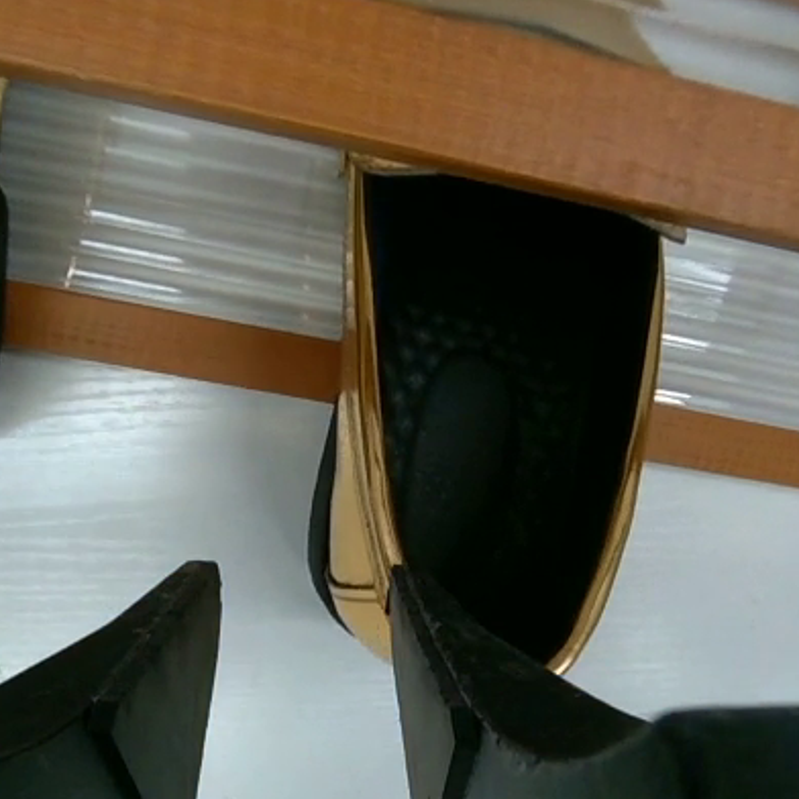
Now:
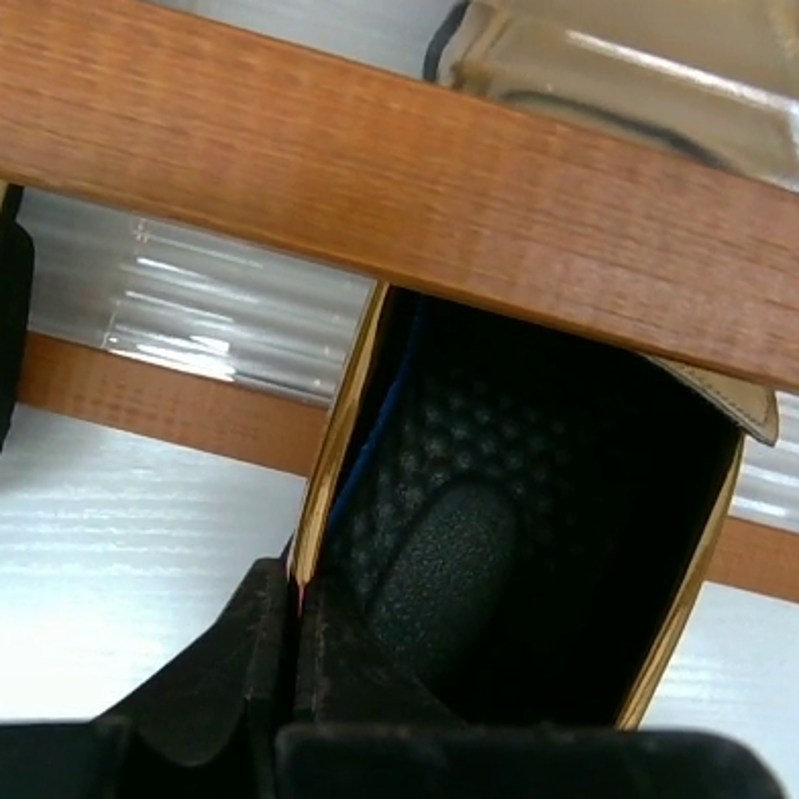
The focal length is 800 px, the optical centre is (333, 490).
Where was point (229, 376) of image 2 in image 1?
[185, 307]
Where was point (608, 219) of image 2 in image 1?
[477, 82]
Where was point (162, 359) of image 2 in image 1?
[124, 296]
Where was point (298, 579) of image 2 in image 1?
on the gripper
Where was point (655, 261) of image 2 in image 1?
[512, 111]
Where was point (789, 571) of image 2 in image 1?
[679, 439]
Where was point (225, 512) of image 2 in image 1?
[192, 434]
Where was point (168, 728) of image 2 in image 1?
on the gripper
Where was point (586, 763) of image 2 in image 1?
on the gripper
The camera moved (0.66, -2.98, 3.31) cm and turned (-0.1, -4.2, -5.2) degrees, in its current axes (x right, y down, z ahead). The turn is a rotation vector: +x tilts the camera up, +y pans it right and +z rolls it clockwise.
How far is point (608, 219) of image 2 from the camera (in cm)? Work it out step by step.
Match in image 1: (477, 82)
Lens distortion: small
Corrected for the turn = (477, 82) rotated by (0.1, 4.2, 5.2) degrees = (576, 91)
Parallax in y = 91 - 219 = -128 px
Pixels from centre = 91 - 490 = -399 px
Depth = (focal length * move down - pixels from centre * move ahead) / parallax = (800 * (-2.98) - (-399) * 3.31) / (-128) = (-2384 - (-1320.69)) / (-128) = -1063.31 / (-128) = 8.3 cm
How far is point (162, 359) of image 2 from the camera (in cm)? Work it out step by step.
Match in image 1: (124, 296)
Lens distortion: small
Corrected for the turn = (124, 296) rotated by (0.1, 4.2, 5.2) degrees = (204, 282)
Parallax in y = 282 - 359 = -77 px
Pixels from centre = 282 - 490 = -208 px
Depth = (focal length * move down - pixels from centre * move ahead) / parallax = (800 * (-2.98) - (-208) * 3.31) / (-77) = (-2384 - (-688.48)) / (-77) = -1695.52 / (-77) = 22.0 cm
